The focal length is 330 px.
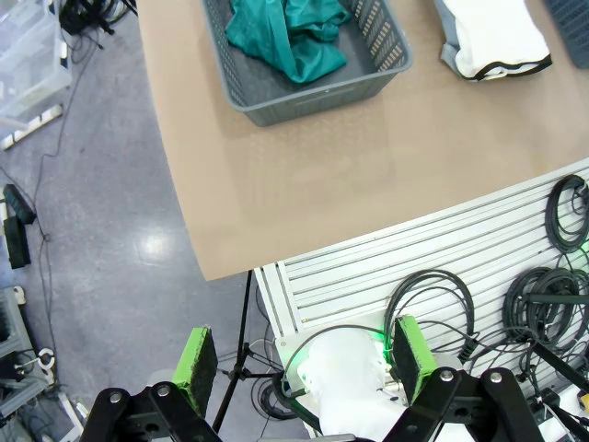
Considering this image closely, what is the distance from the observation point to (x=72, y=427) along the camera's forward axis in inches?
58.43

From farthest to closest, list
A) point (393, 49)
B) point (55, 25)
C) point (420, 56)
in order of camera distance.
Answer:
point (55, 25) → point (420, 56) → point (393, 49)

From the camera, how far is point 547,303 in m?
0.577

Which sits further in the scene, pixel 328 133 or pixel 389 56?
pixel 328 133

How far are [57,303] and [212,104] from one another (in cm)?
160.9

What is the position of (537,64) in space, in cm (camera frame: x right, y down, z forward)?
(39.9, -25.6, 39.2)

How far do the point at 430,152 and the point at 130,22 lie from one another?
1614 mm

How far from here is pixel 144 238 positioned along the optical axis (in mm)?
1397

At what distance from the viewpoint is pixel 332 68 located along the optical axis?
1.460 feet

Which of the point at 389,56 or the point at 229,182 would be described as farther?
the point at 229,182

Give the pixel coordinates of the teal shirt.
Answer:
(294,38)

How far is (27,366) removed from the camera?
50.31 inches

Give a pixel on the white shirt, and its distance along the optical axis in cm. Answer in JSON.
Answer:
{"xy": [492, 38], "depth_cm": 39.1}

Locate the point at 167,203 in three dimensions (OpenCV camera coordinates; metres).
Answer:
(-0.546, -0.083, 1.384)

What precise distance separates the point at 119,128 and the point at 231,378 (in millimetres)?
1184

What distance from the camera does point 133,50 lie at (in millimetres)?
1336

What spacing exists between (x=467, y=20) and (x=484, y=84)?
114 mm

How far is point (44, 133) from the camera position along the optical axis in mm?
1374

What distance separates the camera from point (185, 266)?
4.598 ft
